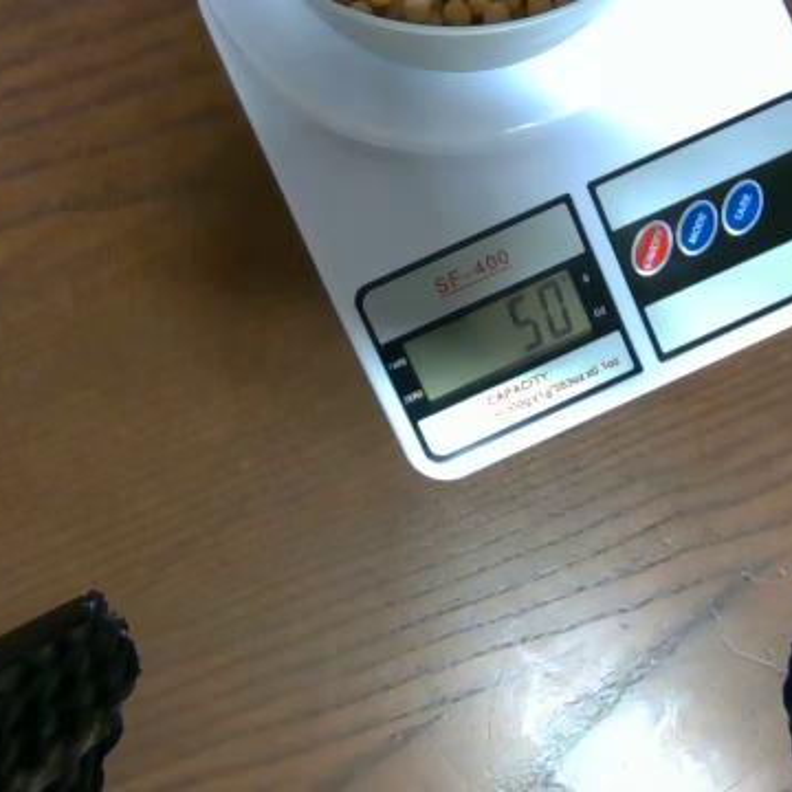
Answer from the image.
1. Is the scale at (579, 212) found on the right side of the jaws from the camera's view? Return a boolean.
true
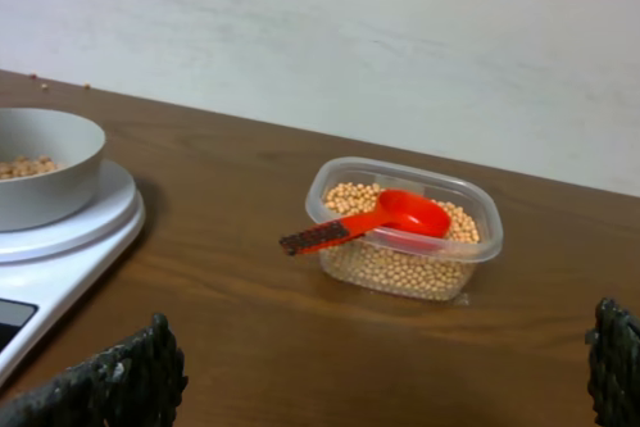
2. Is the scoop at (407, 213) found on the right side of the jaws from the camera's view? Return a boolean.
true
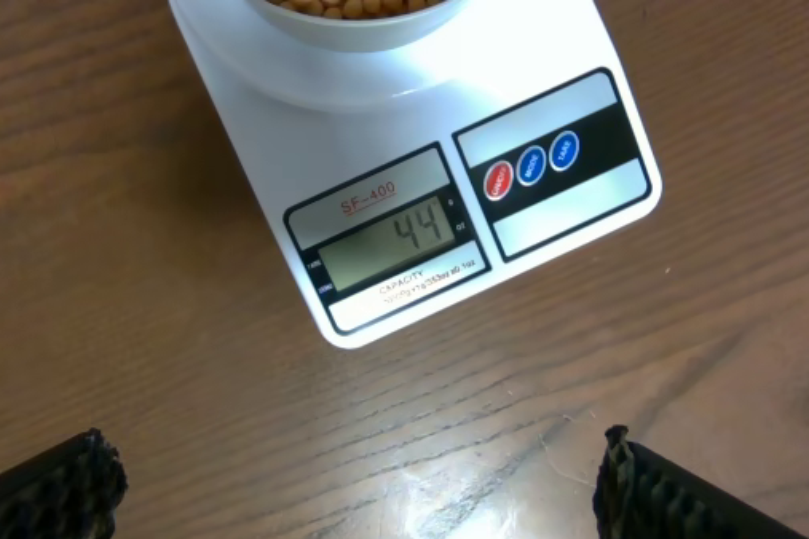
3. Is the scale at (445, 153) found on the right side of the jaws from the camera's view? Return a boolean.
true
